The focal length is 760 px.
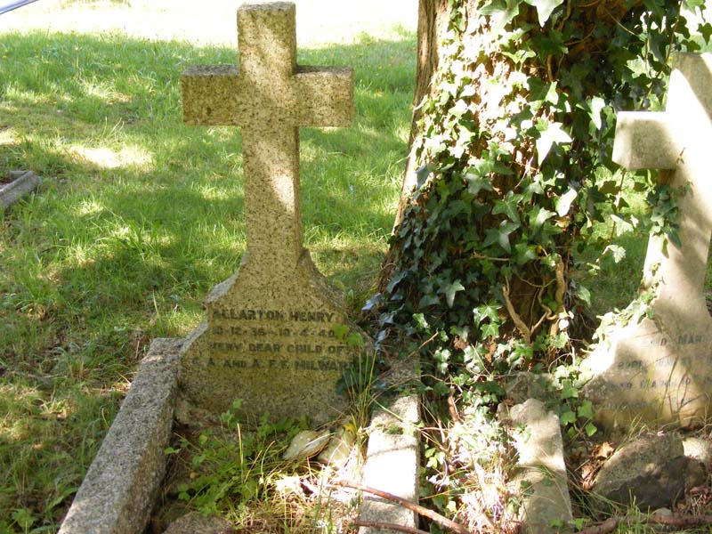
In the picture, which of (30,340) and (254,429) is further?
(30,340)

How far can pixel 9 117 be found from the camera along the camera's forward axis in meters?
6.27

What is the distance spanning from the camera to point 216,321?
3.15m

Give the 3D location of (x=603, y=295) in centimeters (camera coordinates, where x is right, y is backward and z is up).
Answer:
(135, -416, -16)

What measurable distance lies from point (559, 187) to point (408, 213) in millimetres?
695

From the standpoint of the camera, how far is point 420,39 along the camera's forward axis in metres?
3.56

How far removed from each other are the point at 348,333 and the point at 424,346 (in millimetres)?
371

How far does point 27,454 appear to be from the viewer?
3.09m

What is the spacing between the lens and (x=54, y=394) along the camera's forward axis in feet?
11.6

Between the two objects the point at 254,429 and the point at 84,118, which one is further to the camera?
the point at 84,118

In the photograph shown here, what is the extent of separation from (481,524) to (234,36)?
740 cm

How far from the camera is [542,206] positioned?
125 inches

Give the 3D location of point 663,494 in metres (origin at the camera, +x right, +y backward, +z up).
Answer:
(1.14, -2.84, -0.84)

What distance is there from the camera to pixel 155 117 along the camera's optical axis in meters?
6.37

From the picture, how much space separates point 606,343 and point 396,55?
572 centimetres

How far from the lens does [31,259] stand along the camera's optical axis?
4438 mm

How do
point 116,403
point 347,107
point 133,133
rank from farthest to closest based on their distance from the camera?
point 133,133
point 116,403
point 347,107

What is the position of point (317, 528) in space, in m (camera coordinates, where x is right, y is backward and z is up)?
(-0.13, -2.64, -0.90)

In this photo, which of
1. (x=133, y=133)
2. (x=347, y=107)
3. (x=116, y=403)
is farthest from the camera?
(x=133, y=133)

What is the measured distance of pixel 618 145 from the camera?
2957 millimetres

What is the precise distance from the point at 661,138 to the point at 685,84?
22 cm

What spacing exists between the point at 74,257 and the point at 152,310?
0.67 meters

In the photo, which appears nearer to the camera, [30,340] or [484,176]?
[484,176]
